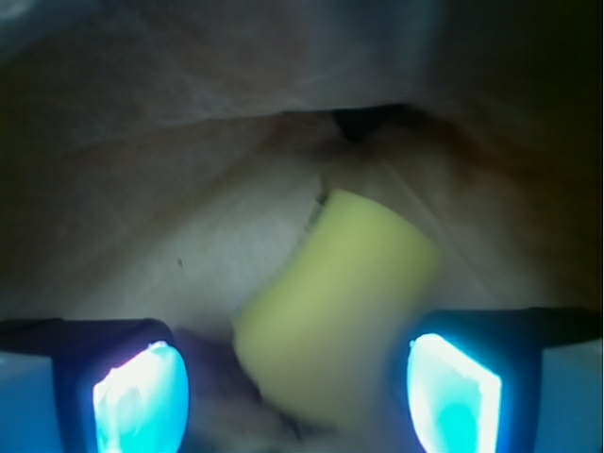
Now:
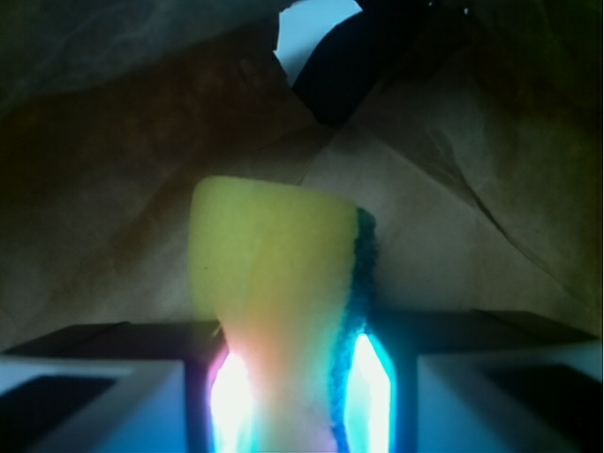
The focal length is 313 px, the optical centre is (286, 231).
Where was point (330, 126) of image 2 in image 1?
[349, 143]
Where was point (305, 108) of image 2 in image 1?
[335, 129]
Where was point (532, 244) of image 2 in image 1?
[464, 245]
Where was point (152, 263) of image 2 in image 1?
[220, 208]
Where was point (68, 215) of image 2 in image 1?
[178, 168]
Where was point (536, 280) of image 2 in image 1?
[463, 269]
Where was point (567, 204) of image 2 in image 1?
[494, 224]
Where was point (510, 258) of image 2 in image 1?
[447, 251]
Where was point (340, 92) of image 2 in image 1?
[359, 123]
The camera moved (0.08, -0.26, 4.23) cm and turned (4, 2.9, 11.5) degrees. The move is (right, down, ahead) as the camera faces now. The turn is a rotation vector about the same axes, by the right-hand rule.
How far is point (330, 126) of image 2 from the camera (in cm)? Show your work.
In image 1: (349, 143)
Lens distortion: small
With the camera's turn undone = (349, 143) rotated by (-4, -2.9, -11.5) degrees = (316, 158)
Shift in y = 158 - 126 = 32 px
Pixels from centre = 158 - 231 = -73 px
Depth = (focal length * move down - pixels from centre * move ahead) / shift = (313 * (-0.26) - (-73) * 4.23) / 32 = (-81.38 - (-308.79)) / 32 = 227.41 / 32 = 7.1 cm
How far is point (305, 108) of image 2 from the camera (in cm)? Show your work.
In image 1: (335, 129)
Lens distortion: small
With the camera's turn undone = (335, 129) rotated by (-4, -2.9, -11.5) degrees = (300, 147)
Shift in y = 147 - 108 = 39 px
Pixels from centre = 147 - 231 = -84 px
Depth = (focal length * move down - pixels from centre * move ahead) / shift = (313 * (-0.26) - (-84) * 4.23) / 39 = (-81.38 - (-355.32)) / 39 = 273.94 / 39 = 7.0 cm
